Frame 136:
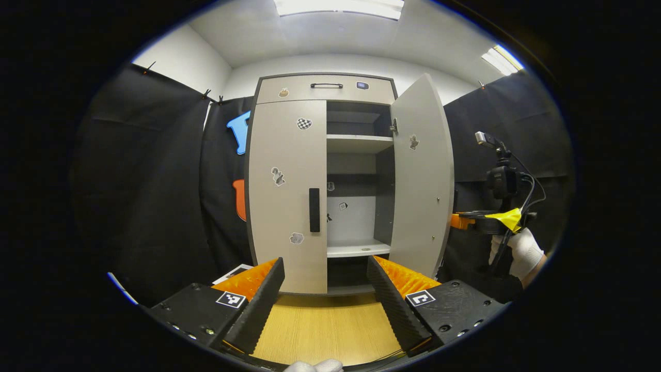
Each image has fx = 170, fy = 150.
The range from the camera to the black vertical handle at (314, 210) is 46.3 centimetres.
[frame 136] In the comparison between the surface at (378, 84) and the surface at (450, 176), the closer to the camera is the surface at (450, 176).
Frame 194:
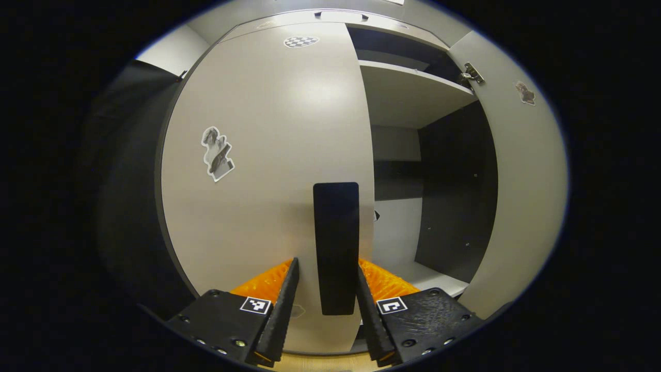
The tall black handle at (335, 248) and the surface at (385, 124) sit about 41.6 centimetres from each other.
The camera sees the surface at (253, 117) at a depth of 13.5 centimetres.
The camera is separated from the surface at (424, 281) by 29.7 centimetres.
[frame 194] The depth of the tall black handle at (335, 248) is 10.9 centimetres.
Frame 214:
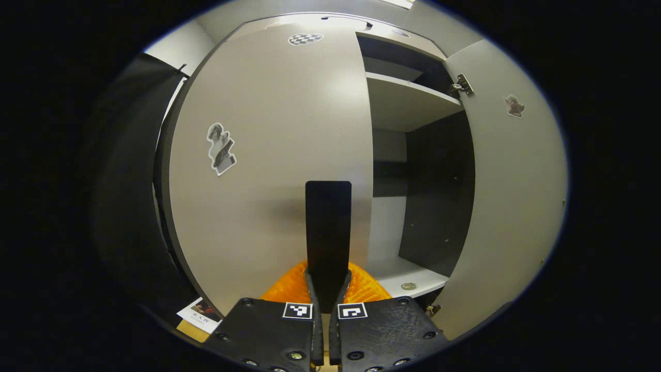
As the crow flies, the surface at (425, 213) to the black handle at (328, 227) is 37.4 centimetres.
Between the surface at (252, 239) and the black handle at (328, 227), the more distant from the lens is the surface at (252, 239).
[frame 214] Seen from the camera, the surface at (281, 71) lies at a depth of 15.1 centimetres.
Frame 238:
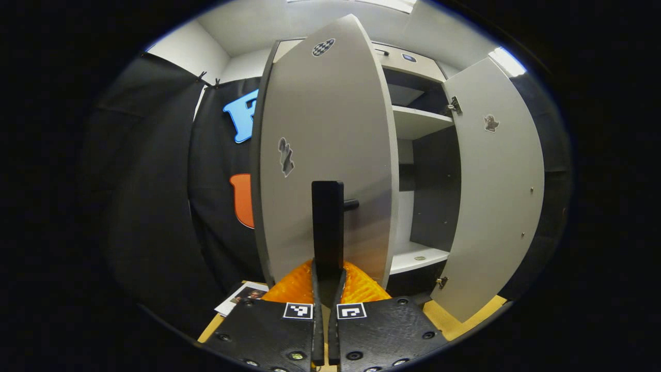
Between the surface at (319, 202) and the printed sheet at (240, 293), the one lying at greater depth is the printed sheet at (240, 293).
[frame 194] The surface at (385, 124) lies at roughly 40.7 centimetres from the camera.
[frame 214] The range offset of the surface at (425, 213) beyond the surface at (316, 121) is 21.9 centimetres.
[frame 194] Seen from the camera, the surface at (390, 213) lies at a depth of 44.0 centimetres.
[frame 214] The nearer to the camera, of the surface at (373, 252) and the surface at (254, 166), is the surface at (254, 166).
